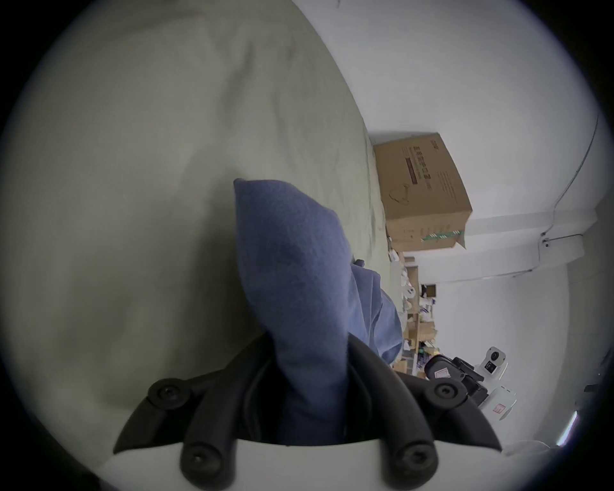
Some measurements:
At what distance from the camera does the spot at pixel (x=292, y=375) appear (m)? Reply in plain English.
About 0.062 meters.
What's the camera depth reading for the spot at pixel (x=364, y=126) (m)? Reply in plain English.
The spot at pixel (x=364, y=126) sits about 0.851 meters away.
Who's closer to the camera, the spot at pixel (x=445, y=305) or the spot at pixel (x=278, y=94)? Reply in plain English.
Should be the spot at pixel (x=278, y=94).
